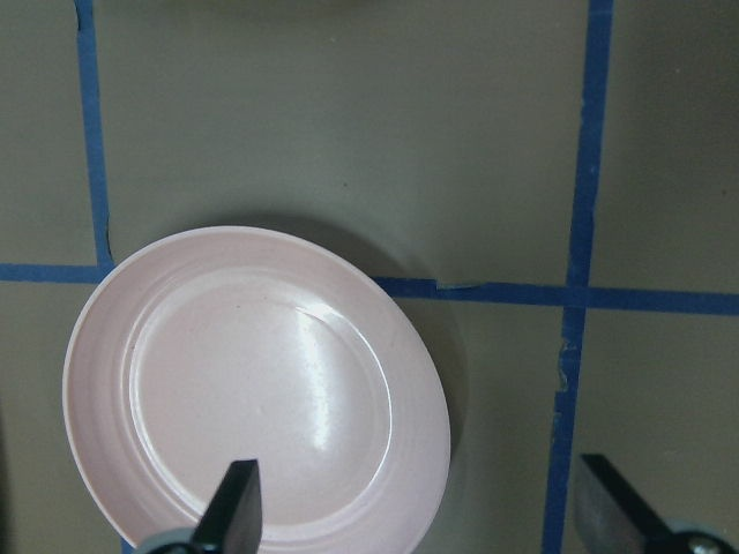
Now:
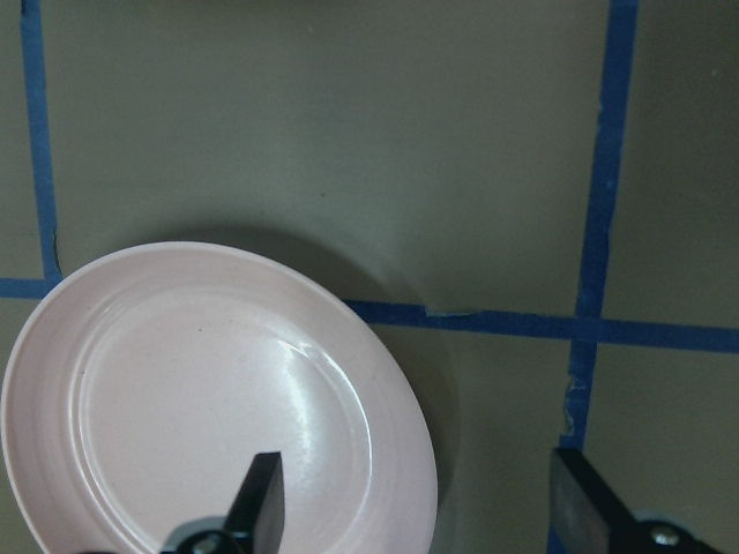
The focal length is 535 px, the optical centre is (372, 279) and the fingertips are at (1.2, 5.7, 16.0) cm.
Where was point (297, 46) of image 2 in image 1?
[321, 55]
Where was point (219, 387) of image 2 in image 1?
[255, 357]
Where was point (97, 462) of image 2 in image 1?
[145, 429]
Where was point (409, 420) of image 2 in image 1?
[424, 382]
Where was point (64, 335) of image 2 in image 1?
[118, 314]
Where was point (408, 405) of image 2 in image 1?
[423, 368]
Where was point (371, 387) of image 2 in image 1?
[390, 352]
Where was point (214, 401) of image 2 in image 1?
[250, 369]
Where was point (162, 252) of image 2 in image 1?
[205, 236]
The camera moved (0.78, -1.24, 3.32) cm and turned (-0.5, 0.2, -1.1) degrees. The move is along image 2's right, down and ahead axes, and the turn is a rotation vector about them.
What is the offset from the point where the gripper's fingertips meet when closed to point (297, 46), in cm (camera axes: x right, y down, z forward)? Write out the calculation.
In image 1: (321, 55)
Lens distortion: small
With the camera's turn undone = (321, 55) rotated by (0.5, -0.2, 1.1) degrees = (323, 48)
Disparity in x = 323 - 297 = 26 px
Pixels from centre = 323 - 372 = -49 px
Depth = (focal length · move right - pixels from centre · move ahead) / disparity = (535 · 0.78 - (-49) · 3.32) / 26 = (417.3 - (-162.68)) / 26 = 579.98 / 26 = 22.3 cm
Right of the camera = (x - centre x) · depth / focal length = (297 - 372) · 22.3 / 535 = -3.1 cm
Down from the camera = (y - centre y) · depth / focal length = (46 - 279) · 22.3 / 535 = -9.7 cm
Offset = (right, down, depth) - fingertips = (-3.1, -9.7, 22.3) - (1.2, 5.7, 16.0) = (-4.3, -15.4, 6.3) cm
Would closing now pinch that exact spot? no
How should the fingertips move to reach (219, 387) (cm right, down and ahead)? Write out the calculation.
In image 1: (255, 357)
Lens distortion: small
With the camera's turn undone = (255, 357) rotated by (0.5, -0.2, 1.1) degrees = (252, 350)
Disparity in y = 350 - 387 = -37 px
Pixels from centre = 350 - 279 = 71 px
Depth = (focal length · move down - pixels from centre · move ahead) / disparity = (535 · (-1.24) - 71 · 3.32) / (-37) = (-663.4 - 235.72) / (-37) = -899.12 / (-37) = 24.3 cm
Right of the camera = (x - centre x) · depth / focal length = (219 - 372) · 24.3 / 535 = -6.9 cm
Down from the camera = (y - centre y) · depth / focal length = (387 - 279) · 24.3 / 535 = 4.9 cm
Offset = (right, down, depth) - fingertips = (-6.9, 4.9, 24.3) - (1.2, 5.7, 16.0) = (-8.1, -0.8, 8.3) cm
Would closing now pinch that exact spot? no
